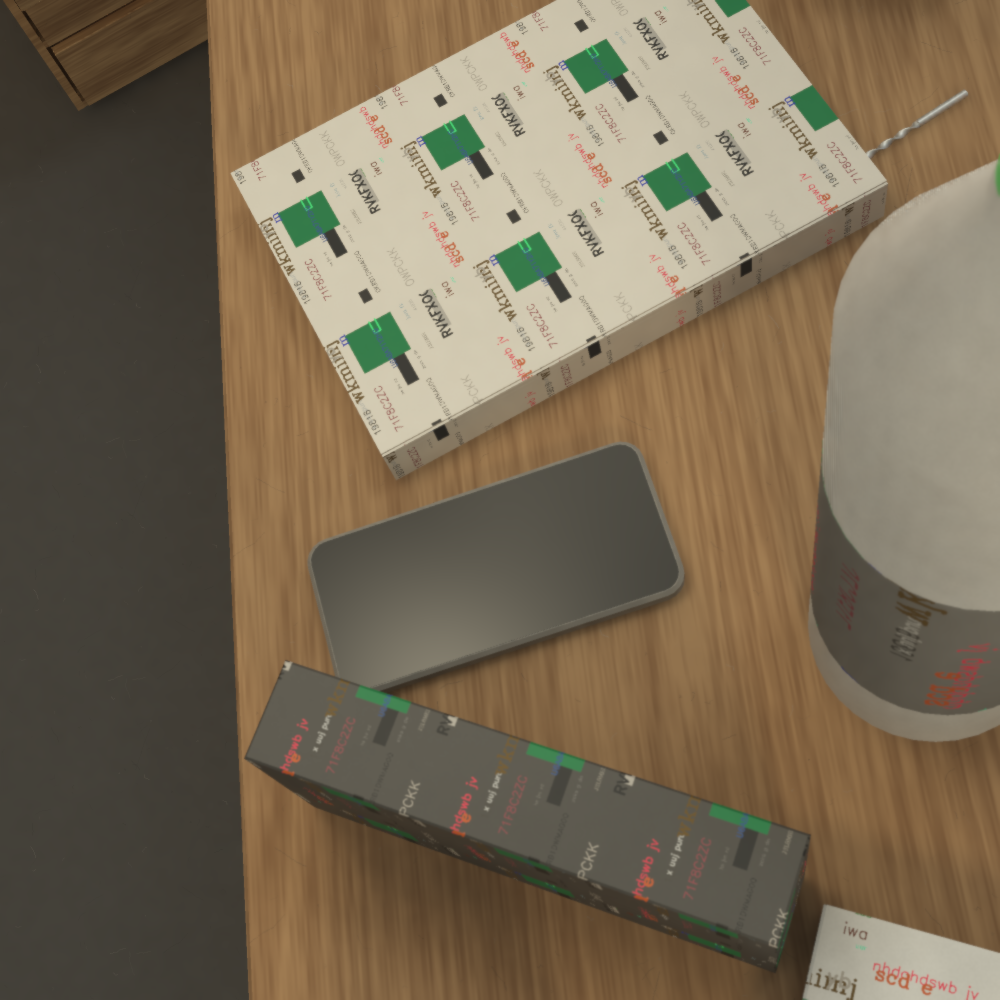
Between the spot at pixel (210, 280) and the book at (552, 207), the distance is 100.8 centimetres.
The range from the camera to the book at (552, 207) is 63.2 centimetres.
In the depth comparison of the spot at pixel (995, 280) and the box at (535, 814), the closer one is the spot at pixel (995, 280).
